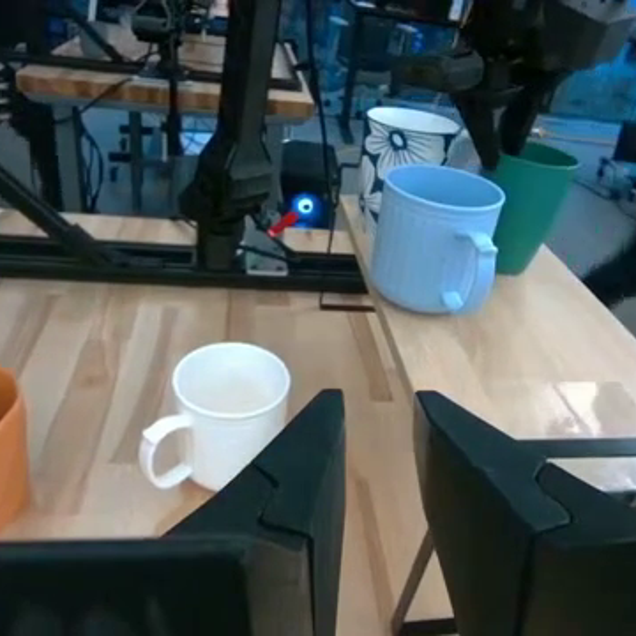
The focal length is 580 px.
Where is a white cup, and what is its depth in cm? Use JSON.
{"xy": [228, 377], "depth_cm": 46.5}
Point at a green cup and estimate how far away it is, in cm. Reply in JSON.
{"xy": [536, 174], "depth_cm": 47.0}
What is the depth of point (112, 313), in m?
0.63
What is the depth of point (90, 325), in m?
0.60
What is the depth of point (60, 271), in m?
0.67
